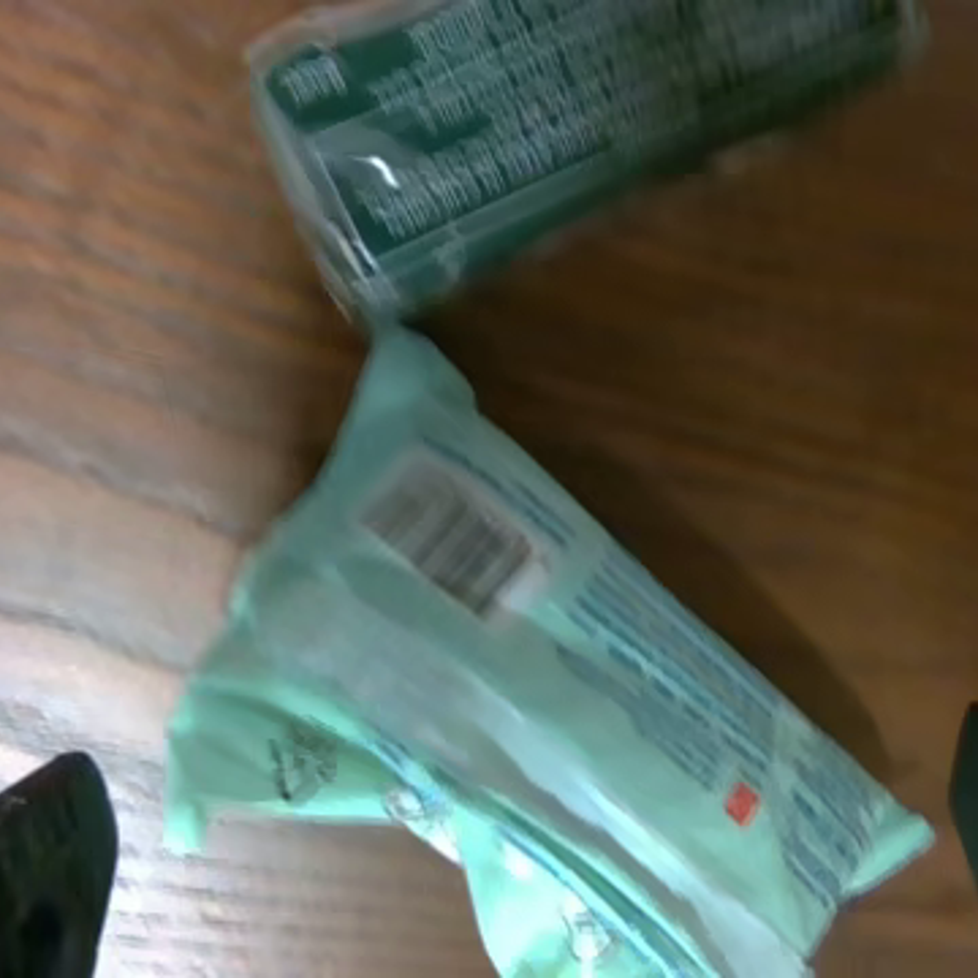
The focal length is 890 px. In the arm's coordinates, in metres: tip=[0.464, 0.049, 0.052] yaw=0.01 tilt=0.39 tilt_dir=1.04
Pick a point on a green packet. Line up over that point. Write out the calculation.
Green packet: at (465, 683)
Going straight down, the gripper lands at: (465, 726)
Gap right in the picture ≈ 0.000 m
Gap up in the picture ≈ 0.005 m
Picture right, in the arm's axes = (cos(yaw), sin(yaw)) = (cos(0.01), sin(0.01)) = (1.000, 0.010)
Picture up, in the arm's axes = (-sin(yaw), cos(yaw)) = (-0.010, 1.000)
Move = gap right × picture right + gap up × picture up = 0.000 × (1.000, 0.010) + 0.005 × (-0.010, 1.000) = (0.000, 0.005) m
Target = tip + move = (0.464, 0.049) + (0.000, 0.005) = (0.464, 0.054) m
Length of the move = √(0.000² + 0.005²) = 0.005 m
Lined up already (within 0.02 m)? 0.005 < 0.02, so yes
